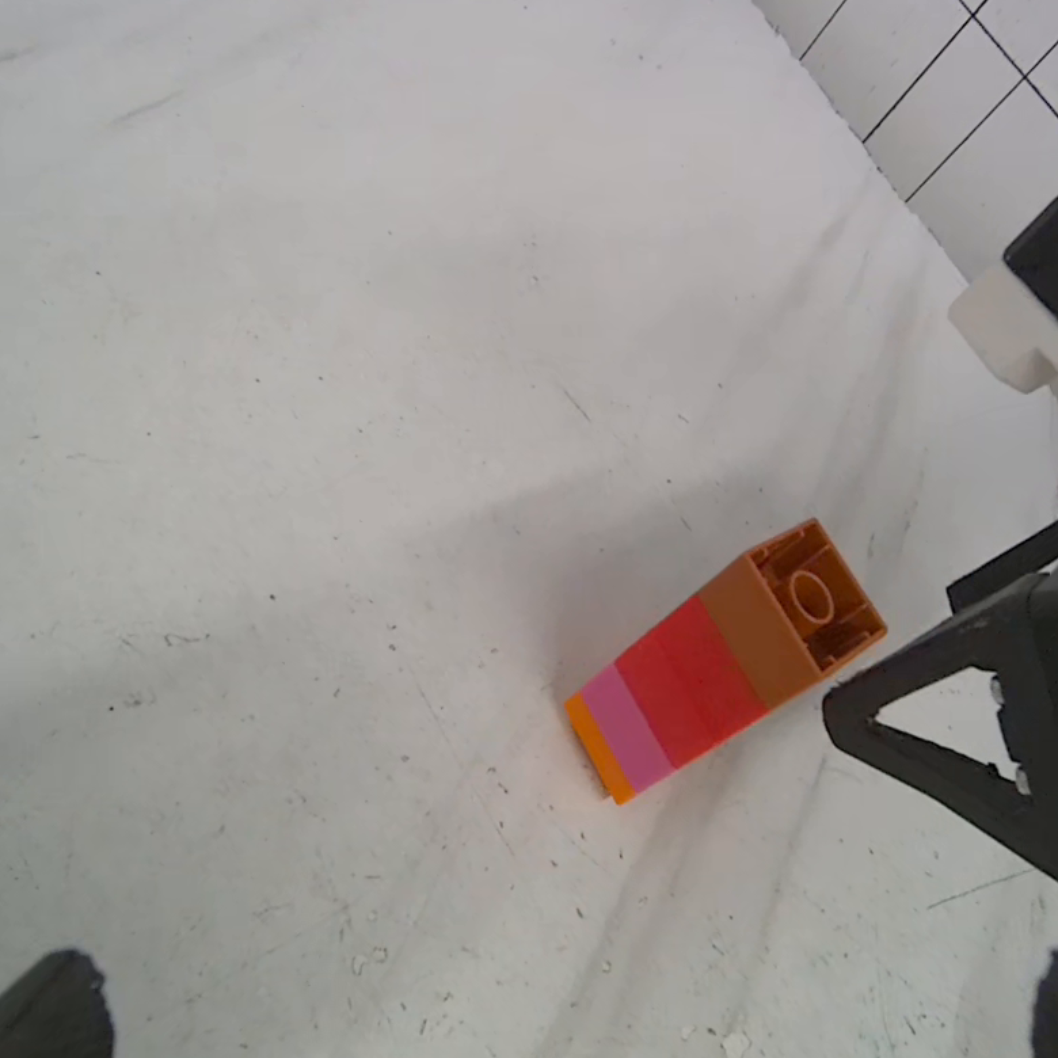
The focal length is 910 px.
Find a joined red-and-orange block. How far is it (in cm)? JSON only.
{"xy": [776, 620], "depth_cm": 20.9}
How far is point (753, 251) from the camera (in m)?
0.470
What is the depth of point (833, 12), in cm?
66.7
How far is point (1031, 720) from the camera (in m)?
0.206
